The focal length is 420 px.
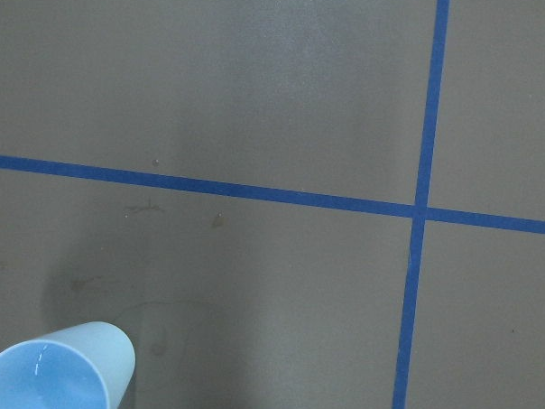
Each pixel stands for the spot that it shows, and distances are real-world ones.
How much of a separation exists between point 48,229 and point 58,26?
15.7 centimetres

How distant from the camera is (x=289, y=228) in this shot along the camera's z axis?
32.2 cm

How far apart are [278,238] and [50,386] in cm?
19.3

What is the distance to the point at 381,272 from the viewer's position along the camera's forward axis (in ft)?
1.06

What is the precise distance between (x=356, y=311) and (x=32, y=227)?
0.26 meters

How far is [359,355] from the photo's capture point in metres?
0.32

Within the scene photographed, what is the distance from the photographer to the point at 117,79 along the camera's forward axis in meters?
0.32

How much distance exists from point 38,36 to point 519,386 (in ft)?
1.52

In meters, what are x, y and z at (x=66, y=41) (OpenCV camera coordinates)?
(-0.159, -0.126, 0.320)

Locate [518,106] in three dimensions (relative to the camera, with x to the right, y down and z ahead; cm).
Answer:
(19.4, -7.8, 32.6)

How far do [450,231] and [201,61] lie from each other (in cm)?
23.4

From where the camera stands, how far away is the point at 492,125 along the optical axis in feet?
1.07

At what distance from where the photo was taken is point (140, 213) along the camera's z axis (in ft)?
1.05

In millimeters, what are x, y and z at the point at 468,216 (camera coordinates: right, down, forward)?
(153, 9, 324)

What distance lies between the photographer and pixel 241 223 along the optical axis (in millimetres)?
321

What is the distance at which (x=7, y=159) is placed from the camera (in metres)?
0.32

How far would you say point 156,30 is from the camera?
32.1 centimetres

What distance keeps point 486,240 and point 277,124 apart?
18.7 cm
